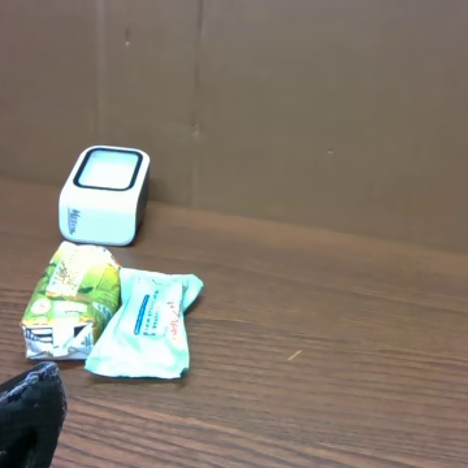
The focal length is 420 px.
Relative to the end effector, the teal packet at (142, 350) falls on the left.
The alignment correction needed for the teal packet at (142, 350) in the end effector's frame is 98 mm left and 149 mm down.
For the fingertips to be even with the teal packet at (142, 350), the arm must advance 188 mm.
